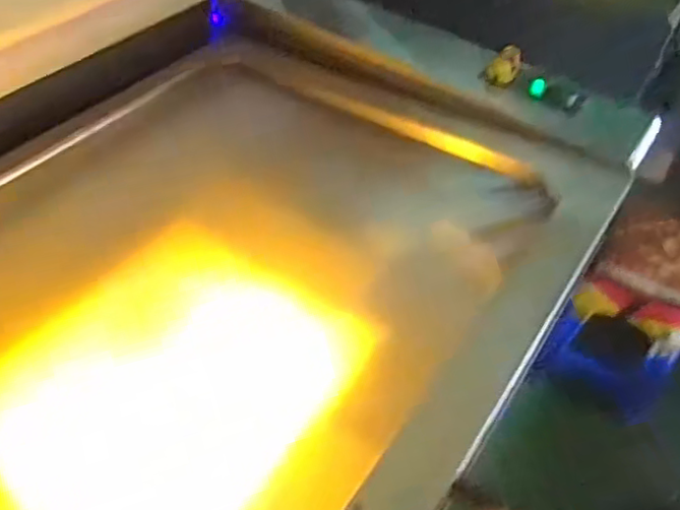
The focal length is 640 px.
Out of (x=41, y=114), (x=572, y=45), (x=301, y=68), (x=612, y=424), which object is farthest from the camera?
(x=612, y=424)

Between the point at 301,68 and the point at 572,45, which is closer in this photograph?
the point at 301,68

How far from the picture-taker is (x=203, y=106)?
1.189 metres

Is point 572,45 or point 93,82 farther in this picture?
point 572,45

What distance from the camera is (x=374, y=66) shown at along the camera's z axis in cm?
129.9

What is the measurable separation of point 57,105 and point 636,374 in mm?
1548

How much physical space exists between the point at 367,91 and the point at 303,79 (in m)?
0.131

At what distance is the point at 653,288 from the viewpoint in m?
1.666

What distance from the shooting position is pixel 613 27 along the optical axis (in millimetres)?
1492

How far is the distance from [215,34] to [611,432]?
1428 millimetres

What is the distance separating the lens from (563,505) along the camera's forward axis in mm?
1804

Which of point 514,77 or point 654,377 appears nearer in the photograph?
point 514,77

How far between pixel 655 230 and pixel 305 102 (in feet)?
3.255

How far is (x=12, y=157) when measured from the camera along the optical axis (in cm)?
109.9

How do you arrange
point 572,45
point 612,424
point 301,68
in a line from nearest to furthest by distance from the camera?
point 301,68
point 572,45
point 612,424

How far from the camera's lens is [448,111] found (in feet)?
4.078

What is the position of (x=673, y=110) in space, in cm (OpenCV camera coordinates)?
(123.8, -54.9, 244.7)

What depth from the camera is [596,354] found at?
177.0 cm

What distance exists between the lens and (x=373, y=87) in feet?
4.196

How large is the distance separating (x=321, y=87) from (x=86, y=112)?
17.92 inches

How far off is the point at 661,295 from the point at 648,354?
0.164m

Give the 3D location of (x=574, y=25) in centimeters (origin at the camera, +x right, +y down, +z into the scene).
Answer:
(57.2, -56.5, 157.6)

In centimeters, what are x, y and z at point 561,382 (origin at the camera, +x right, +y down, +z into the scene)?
(59.5, 33.9, 180.2)
